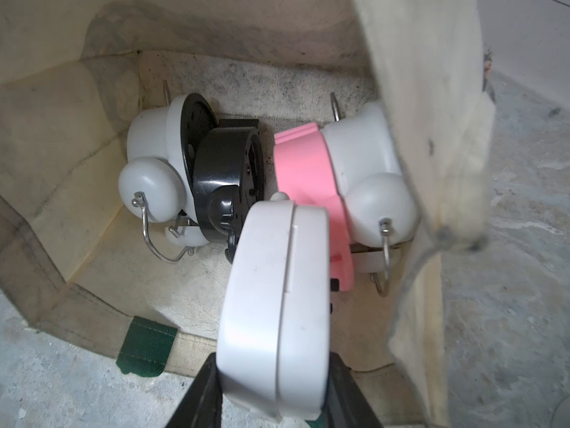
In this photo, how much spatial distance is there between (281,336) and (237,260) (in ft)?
0.098

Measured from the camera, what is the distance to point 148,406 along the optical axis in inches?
8.08

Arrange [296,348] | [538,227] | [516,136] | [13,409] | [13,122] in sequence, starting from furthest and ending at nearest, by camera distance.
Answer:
1. [516,136]
2. [538,227]
3. [13,409]
4. [13,122]
5. [296,348]

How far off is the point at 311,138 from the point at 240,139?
0.061 meters

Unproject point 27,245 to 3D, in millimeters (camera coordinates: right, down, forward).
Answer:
(-165, 19, 146)

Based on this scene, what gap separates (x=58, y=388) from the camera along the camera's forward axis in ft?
0.702

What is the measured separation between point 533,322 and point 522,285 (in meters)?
0.033

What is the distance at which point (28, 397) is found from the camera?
0.211 m

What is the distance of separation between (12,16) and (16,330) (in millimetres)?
279

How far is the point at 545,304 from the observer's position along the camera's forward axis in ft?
0.771

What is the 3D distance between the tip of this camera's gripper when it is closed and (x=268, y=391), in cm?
1.8

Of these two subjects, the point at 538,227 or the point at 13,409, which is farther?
the point at 538,227

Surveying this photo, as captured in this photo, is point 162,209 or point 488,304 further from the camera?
point 488,304

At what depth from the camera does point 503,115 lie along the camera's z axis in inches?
13.57

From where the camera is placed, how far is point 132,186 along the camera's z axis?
0.175 metres

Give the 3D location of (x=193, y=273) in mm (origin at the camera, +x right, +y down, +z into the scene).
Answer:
(-98, 60, 252)

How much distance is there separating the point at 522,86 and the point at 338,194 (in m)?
0.416

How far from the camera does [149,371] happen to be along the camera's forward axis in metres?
0.214

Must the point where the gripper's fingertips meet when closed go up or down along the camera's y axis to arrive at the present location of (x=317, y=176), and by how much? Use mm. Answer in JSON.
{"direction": "up", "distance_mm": 76}

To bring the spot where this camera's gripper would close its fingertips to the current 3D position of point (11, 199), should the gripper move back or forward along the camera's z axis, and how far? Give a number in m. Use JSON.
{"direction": "forward", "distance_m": 0.044}

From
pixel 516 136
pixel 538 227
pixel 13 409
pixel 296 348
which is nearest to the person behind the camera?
pixel 296 348

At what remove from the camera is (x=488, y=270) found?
0.251 meters

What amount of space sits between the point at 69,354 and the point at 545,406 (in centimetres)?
43.4

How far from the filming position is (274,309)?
0.266ft

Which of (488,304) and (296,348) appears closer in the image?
(296,348)

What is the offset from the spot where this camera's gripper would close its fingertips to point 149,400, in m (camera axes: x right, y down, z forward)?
(-0.121, 0.104, 0.114)

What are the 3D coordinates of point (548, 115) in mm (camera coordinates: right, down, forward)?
(356, -123, 342)
